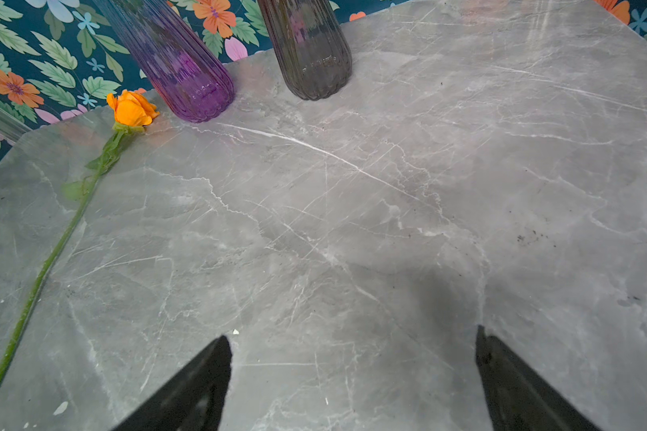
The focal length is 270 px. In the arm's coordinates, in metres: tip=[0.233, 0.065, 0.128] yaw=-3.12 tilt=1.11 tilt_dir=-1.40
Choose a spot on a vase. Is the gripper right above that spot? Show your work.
Vase: at (310, 45)
Spot straight below the gripper: (401, 375)
Error right in the image ~ -0.067 m
Error up in the image ~ 0.325 m
Image right, in the arm's axes = (cos(yaw), sin(yaw)) = (cos(-3.12), sin(-3.12)) = (-1.000, -0.022)
Image up, in the arm's axes = (-sin(yaw), cos(yaw)) = (0.022, -1.000)
Move = error right * image right + error up * image up = -0.067 * (-1.000, -0.022) + 0.325 * (0.022, -1.000) = (0.074, -0.324) m
New position = tip + move = (0.233, 0.065) + (0.074, -0.324) = (0.307, -0.259) m
Length of the move = sqrt(0.074**2 + (-0.324)**2) = 0.332 m
Lined up (within 0.02 m)? 0.332 >= 0.02, so no
